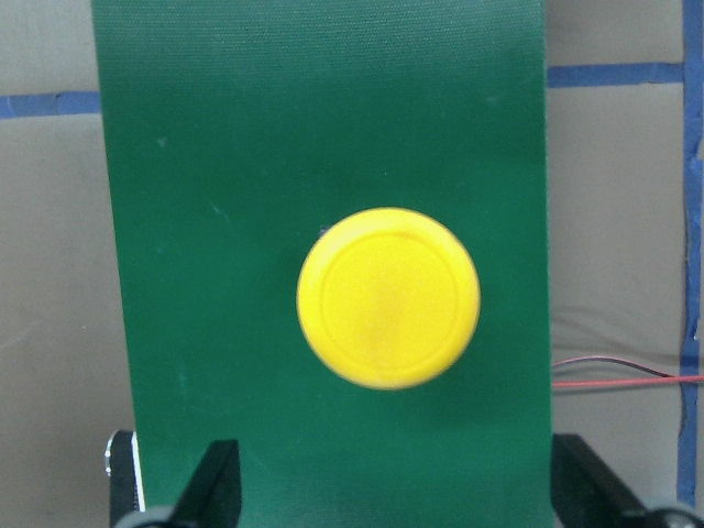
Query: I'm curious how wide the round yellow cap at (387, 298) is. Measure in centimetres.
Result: About 5.3 centimetres, judging by the image.
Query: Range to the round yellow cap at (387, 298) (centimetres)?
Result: The depth is 14.2 centimetres.
